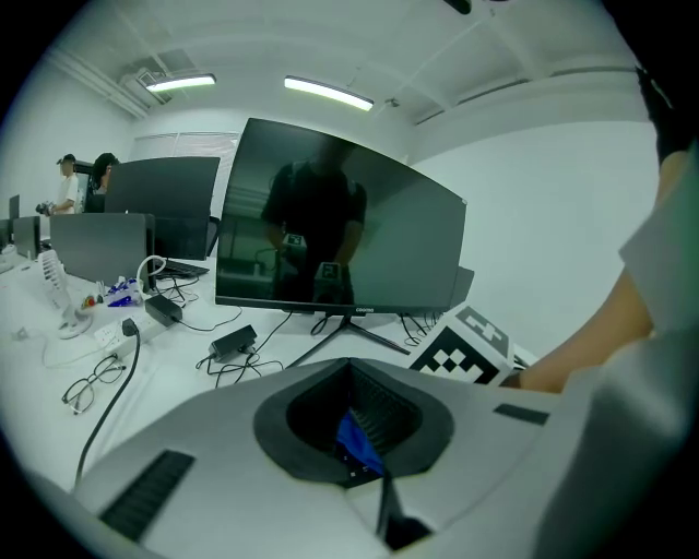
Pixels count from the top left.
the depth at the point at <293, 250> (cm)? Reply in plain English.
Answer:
Looks like 29.2 cm.
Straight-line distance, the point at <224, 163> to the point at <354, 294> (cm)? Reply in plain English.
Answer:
approx 305.3 cm
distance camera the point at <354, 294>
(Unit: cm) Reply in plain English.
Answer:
It's about 35.3 cm away.
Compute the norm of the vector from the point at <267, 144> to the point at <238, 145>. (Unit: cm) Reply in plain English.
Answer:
Approximately 5.4 cm.
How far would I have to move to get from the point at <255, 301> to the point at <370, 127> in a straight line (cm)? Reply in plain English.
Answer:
Close to 342.2 cm.
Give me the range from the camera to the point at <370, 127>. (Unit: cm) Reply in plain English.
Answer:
Close to 228.7 cm.
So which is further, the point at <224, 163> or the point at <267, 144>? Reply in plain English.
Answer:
I'd go with the point at <224, 163>.
